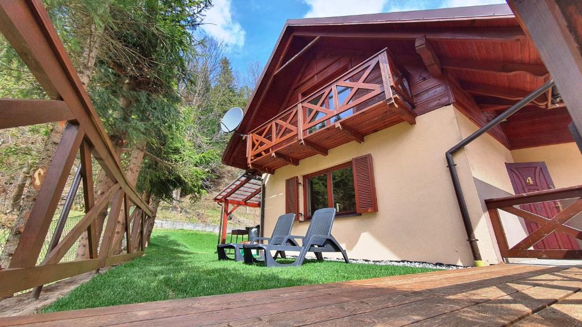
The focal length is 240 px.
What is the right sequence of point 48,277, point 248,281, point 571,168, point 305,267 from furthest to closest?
1. point 571,168
2. point 305,267
3. point 248,281
4. point 48,277

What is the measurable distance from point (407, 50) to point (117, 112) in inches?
270

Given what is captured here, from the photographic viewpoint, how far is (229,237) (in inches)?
614

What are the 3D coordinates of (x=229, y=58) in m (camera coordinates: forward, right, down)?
(21.38, -5.44, -9.30)

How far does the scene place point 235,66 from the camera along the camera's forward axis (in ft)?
71.2

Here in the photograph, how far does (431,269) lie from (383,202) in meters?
1.73

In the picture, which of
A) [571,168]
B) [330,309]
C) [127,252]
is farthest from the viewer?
[571,168]

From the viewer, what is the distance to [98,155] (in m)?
2.16

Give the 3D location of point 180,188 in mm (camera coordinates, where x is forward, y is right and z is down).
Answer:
(9242, -4216, 943)

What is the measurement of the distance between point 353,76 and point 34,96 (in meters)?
6.38

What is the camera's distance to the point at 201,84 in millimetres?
17406

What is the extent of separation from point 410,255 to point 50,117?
17.0 feet

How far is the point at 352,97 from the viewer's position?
5.38 m

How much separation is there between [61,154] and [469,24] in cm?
541

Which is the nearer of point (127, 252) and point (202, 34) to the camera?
point (127, 252)

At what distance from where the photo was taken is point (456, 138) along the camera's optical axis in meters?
4.39

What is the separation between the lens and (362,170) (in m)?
5.64

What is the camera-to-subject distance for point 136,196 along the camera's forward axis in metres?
3.94

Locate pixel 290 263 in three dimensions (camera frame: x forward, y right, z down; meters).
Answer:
(4.56, -0.01, 1.88)

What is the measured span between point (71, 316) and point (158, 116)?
5.55 metres

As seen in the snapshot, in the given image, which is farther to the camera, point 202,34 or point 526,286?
point 202,34

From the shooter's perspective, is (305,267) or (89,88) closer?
(305,267)

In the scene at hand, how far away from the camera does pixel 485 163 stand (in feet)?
15.7
